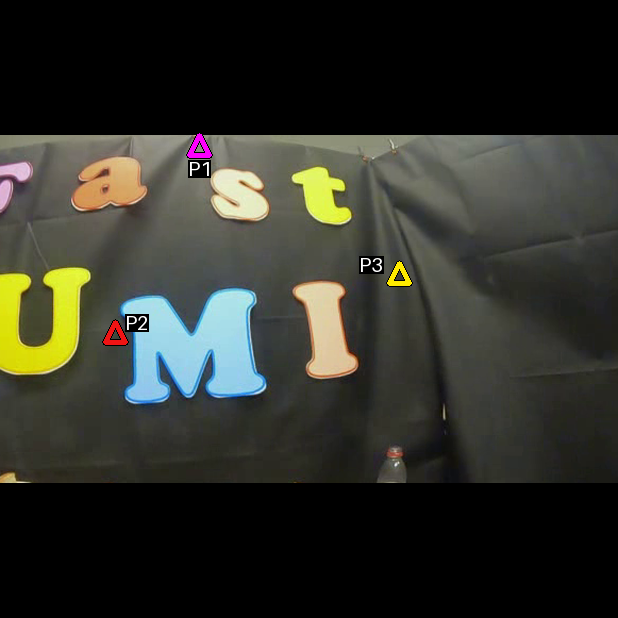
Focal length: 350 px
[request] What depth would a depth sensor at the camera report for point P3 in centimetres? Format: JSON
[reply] {"estimate_cm": 113.3}
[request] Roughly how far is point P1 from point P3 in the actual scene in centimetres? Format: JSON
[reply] {"estimate_cm": 85.6}
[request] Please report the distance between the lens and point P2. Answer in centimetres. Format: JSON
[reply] {"estimate_cm": 74.7}
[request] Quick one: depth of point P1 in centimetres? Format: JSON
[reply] {"estimate_cm": 109.7}
